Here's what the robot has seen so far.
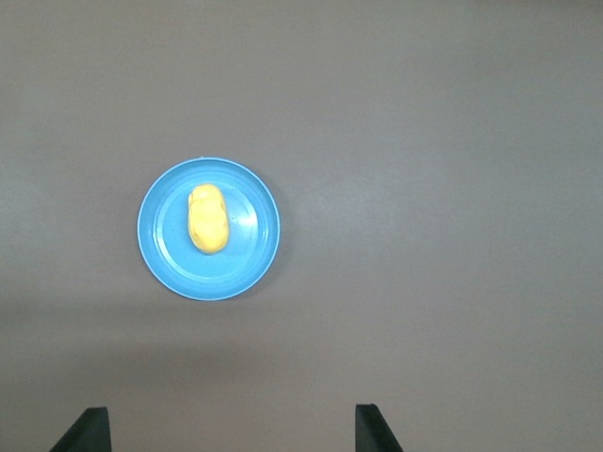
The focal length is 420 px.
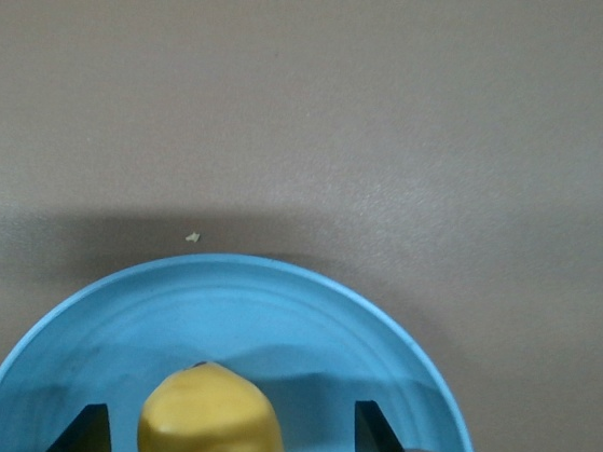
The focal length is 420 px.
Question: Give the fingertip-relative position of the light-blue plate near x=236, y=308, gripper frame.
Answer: Using the gripper's own axes, the move from the fingertips to the light-blue plate near x=236, y=308 is 0.001 m right, 0.039 m up and 0.011 m forward.

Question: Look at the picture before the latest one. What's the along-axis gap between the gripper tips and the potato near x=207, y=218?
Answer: In the gripper's forward direction, the gap from the tips to the potato near x=207, y=218 measures 0.398 m.

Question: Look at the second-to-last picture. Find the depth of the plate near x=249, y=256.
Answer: The camera is separated from the plate near x=249, y=256 by 0.589 m.

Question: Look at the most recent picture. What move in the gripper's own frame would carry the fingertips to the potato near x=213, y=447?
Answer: Relative to the gripper's fingertips, the potato near x=213, y=447 is positioned 0.006 m left, 0.001 m down and 0.022 m back.

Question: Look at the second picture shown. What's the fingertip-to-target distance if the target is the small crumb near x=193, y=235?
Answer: From the end effector fingertips to the small crumb near x=193, y=235 it is 0.074 m.

